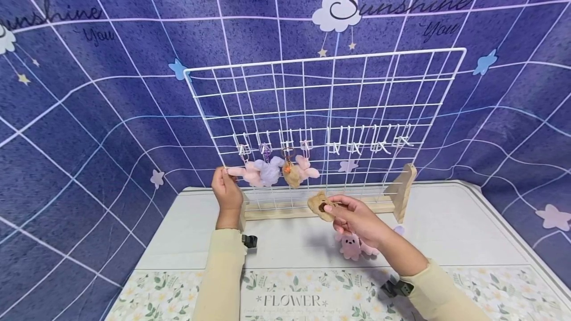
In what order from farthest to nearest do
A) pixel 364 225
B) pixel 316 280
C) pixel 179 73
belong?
1. pixel 316 280
2. pixel 179 73
3. pixel 364 225

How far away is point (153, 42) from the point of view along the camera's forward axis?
408 mm

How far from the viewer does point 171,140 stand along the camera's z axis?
1.979 ft

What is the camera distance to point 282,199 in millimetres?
645

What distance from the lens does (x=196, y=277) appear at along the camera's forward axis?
0.528 metres

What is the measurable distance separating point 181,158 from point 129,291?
0.390 meters

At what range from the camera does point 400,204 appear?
0.579m

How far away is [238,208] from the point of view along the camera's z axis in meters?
0.509

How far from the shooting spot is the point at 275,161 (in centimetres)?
47.9

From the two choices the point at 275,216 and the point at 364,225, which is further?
the point at 275,216

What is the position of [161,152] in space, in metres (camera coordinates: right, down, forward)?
(-0.389, -0.027, 0.640)

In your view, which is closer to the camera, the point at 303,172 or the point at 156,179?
the point at 303,172

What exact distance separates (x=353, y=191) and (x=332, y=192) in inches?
3.19

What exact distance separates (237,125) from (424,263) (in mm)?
492

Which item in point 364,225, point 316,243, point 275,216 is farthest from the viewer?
point 275,216

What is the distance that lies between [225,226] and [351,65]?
458mm

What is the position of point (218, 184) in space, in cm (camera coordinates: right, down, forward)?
(-17.2, 6.3, 50.4)

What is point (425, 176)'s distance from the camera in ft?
2.319

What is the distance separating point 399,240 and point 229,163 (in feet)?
1.691

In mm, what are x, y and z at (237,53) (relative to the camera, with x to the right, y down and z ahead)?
(-105, -233, 415)

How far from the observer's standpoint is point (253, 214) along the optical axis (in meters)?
0.640

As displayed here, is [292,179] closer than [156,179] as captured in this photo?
Yes

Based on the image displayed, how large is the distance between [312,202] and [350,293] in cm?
24.8
